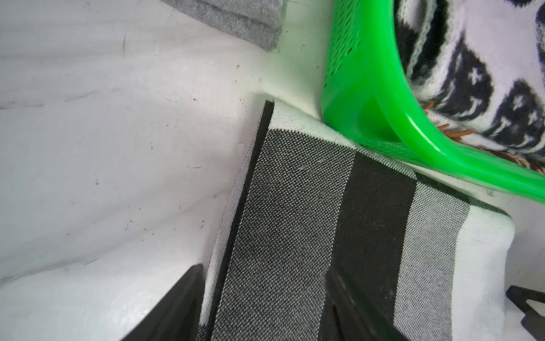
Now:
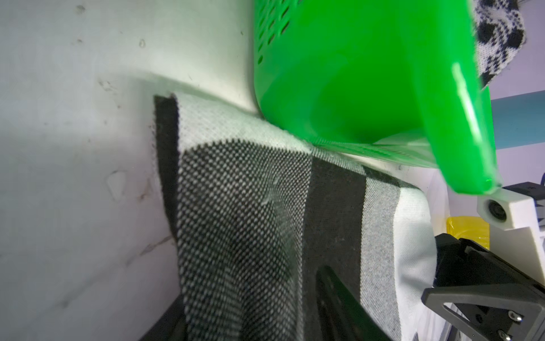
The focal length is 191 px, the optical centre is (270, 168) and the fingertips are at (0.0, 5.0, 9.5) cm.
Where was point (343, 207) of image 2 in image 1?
[386, 200]
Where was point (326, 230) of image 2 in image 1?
[365, 211]
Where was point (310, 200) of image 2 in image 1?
[351, 182]
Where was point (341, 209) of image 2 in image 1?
[383, 200]
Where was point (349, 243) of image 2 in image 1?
[389, 232]
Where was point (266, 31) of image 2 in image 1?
[331, 67]
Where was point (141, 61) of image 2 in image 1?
[258, 88]
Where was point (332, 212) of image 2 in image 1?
[373, 200]
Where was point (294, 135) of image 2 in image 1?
[343, 135]
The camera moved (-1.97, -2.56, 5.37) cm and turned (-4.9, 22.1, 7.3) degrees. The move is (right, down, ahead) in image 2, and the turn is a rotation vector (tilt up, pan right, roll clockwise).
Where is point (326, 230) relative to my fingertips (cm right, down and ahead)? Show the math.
In image 1: (365, 211)
Lens distortion: small
Corrected for the turn = (365, 211) rotated by (4.9, -22.1, -7.3) degrees = (287, 184)
Shift in y = 184 - 230 = -46 px
Pixels from centre = 184 - 168 = 16 px
Depth = (focal length * move down - pixels from centre * move ahead) / shift = (191 * (-2.56) - 16 * 5.37) / (-46) = (-488.96 - 85.92) / (-46) = -574.88 / (-46) = 12.5 cm
Right of the camera: about 3.7 cm
Down from the camera: about 3.8 cm
From the fingertips = (right, down, depth) - fingertips = (3.7, 3.8, 12.5) - (0.0, 5.0, 9.5) = (3.7, -1.2, 3.0) cm
Between the fingers? no
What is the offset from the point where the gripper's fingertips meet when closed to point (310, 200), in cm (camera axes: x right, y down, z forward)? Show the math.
In image 1: (351, 182)
Lens distortion: small
Corrected for the turn = (351, 182) rotated by (4.9, -22.1, -7.3) degrees = (273, 160)
Shift in y = 160 - 200 = -40 px
Pixels from centre = 160 - 168 = -8 px
Depth = (focal length * move down - pixels from centre * move ahead) / shift = (191 * (-2.56) - (-8) * 5.37) / (-40) = (-488.96 - (-42.96)) / (-40) = -446 / (-40) = 11.2 cm
Right of the camera = (x - centre x) * depth / focal length = (310 - 270) * 11.2 / 191 = 2.3 cm
Down from the camera = (y - centre y) * depth / focal length = (200 - 168) * 11.2 / 191 = 1.9 cm
From the fingertips = (right, down, depth) - fingertips = (2.3, 1.9, 11.2) - (0.0, 5.0, 9.5) = (2.3, -3.1, 1.7) cm
Between the fingers? no
